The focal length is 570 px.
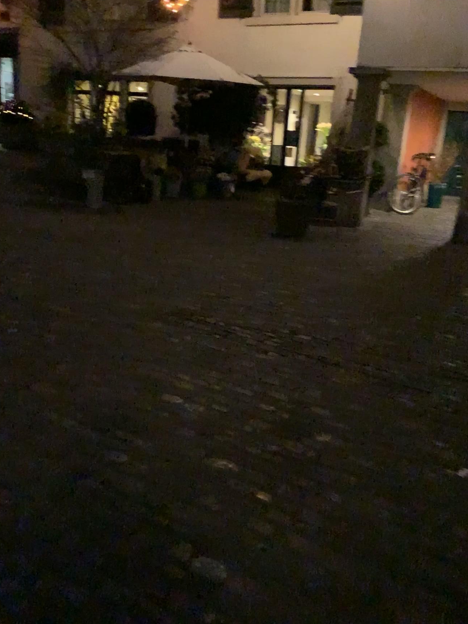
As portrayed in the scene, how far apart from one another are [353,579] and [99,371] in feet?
5.61

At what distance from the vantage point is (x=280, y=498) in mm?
2148

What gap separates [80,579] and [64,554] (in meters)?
0.11

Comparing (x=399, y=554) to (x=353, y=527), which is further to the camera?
(x=353, y=527)

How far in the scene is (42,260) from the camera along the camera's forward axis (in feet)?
16.1

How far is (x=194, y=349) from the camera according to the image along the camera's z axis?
3449 millimetres

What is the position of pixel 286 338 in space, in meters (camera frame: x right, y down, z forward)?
(0.34, 0.18, 3.78)

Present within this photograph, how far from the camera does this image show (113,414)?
2.61 meters

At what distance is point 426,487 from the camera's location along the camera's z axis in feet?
7.57

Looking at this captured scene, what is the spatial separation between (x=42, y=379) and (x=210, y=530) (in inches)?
51.7

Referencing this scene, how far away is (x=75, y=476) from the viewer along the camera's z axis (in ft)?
7.00

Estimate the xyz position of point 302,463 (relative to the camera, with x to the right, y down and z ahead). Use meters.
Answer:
(0.28, 0.62, 2.40)

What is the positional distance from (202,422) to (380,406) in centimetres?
98

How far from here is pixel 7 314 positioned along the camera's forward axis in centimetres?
363

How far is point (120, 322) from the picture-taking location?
3.73 m

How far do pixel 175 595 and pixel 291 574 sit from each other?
1.18ft

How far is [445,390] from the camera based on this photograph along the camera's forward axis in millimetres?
3285

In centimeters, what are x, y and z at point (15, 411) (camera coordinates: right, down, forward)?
(-95, 44, 252)

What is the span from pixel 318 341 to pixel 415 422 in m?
1.05
